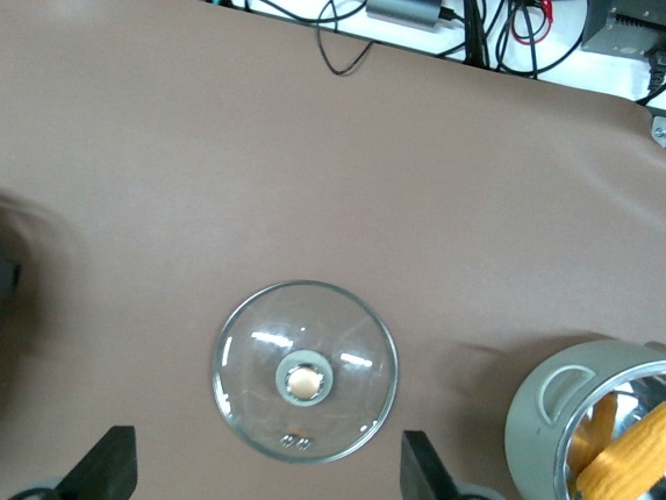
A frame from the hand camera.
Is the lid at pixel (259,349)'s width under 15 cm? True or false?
False
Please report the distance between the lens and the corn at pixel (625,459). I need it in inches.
19.3 in
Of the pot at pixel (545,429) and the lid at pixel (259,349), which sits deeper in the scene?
The lid
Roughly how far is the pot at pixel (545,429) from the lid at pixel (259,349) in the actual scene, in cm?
34.1 cm
